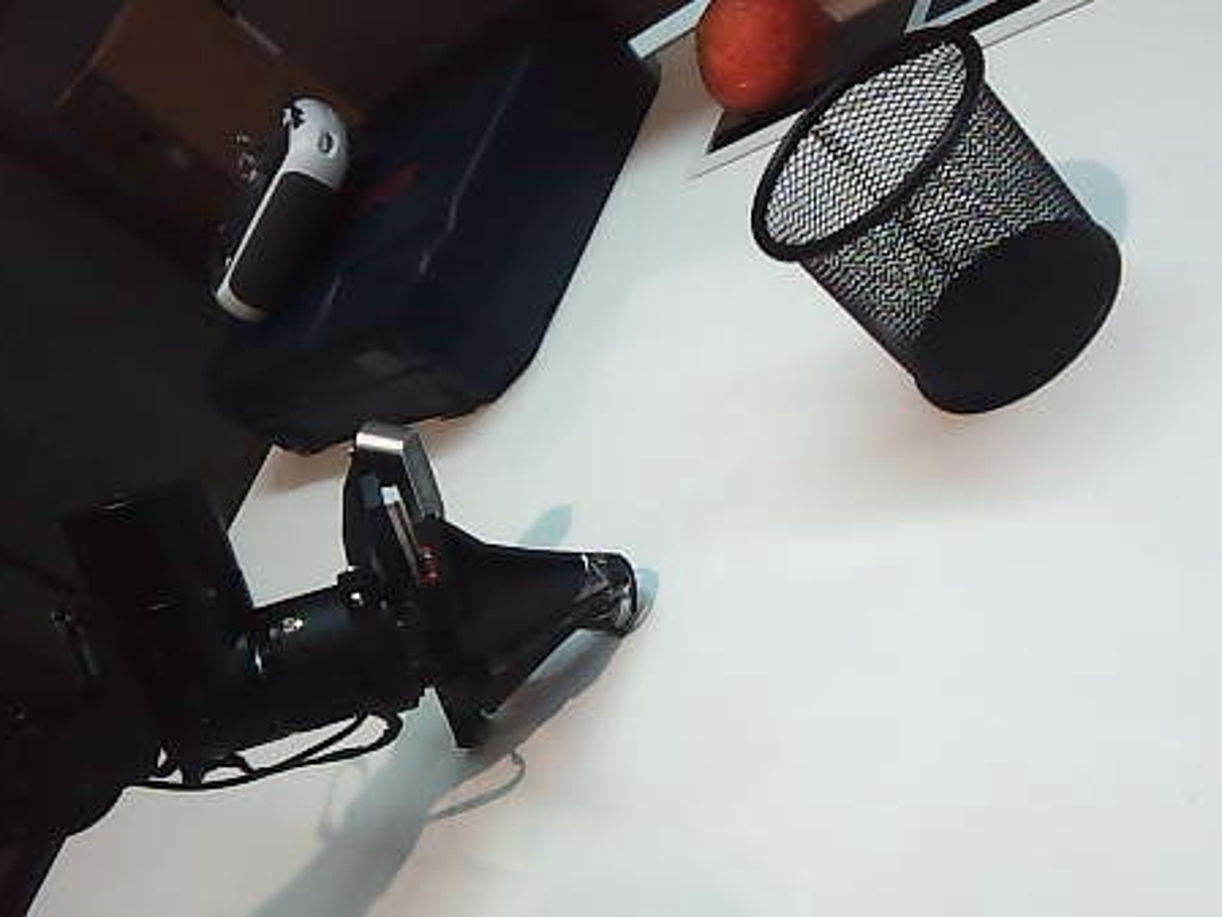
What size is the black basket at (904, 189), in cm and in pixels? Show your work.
Real size ≈ 12.7 cm
Opposite edges: (830, 90), (1035, 385)
Size in pixels = √((1035 − 830)² + (385 − 90)²) = 359 px
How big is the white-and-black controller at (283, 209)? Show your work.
Real size ≈ 16.3 cm
Opposite edges: (231, 314), (333, 110)
Size in pixels = √((333 − 231)² + (314 − 110)²) = 228 px
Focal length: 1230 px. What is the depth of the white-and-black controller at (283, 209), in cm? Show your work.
Depth = focal length × real size / size in pixels = 1230 × 16.3 / 228 = 87.9 cm
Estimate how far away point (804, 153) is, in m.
0.447
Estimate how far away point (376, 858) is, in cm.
61.9
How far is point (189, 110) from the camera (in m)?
2.748
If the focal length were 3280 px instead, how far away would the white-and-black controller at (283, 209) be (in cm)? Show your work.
Depth = focal length × real size / size in pixels = 3280 × 16.3 / 228 = 234.5 cm
